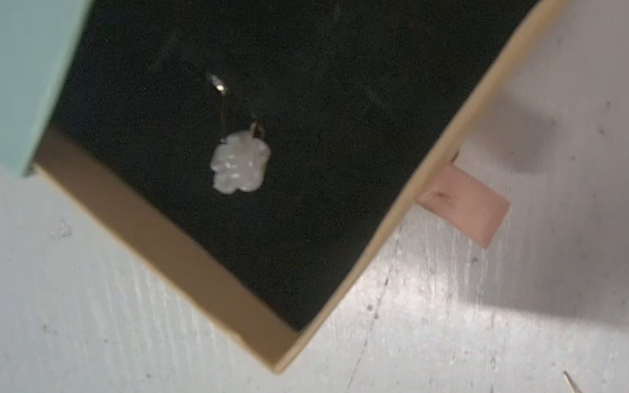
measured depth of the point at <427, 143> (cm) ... 10.6
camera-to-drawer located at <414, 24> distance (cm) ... 9.9
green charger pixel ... green charger not visible
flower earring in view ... yes
